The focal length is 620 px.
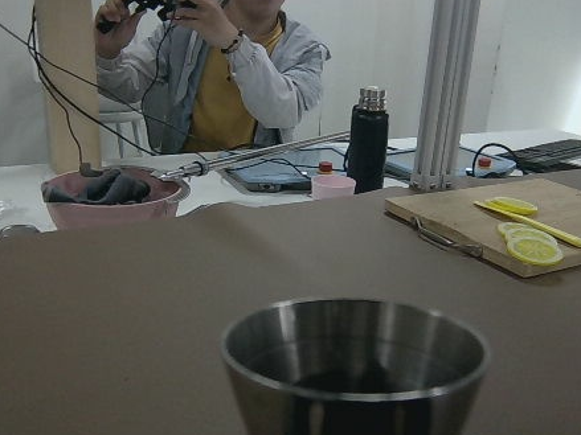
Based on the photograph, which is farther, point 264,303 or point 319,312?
point 264,303

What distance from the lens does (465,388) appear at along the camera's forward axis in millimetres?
107

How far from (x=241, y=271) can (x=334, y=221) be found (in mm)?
198

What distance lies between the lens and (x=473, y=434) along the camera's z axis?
41.1 cm

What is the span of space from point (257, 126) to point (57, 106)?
597mm

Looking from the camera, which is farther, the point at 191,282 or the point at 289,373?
the point at 191,282

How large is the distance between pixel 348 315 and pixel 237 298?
450mm

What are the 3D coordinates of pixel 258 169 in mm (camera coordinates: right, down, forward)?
(-66, -99, 1281)

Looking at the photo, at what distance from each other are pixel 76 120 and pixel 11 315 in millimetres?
800

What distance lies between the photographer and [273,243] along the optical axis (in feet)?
2.325

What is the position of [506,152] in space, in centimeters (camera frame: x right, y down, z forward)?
(57.9, -17.4, 165.6)

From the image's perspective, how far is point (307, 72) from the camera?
1599mm

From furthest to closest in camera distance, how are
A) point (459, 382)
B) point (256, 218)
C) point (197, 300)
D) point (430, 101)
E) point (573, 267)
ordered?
point (430, 101) → point (256, 218) → point (573, 267) → point (197, 300) → point (459, 382)

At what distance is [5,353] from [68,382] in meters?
0.066

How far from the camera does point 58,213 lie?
801 mm

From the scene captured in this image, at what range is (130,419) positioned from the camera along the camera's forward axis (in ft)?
1.327

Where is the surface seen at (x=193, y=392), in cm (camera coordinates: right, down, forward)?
(-6.9, 12.4, 43.7)

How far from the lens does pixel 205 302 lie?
56.4cm

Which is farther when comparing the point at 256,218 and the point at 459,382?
the point at 256,218

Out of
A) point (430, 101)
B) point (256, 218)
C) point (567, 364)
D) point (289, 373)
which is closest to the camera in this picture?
point (289, 373)

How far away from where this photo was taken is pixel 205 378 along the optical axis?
1.487 feet

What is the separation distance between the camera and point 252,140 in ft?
5.661

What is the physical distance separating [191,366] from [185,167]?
1.782ft
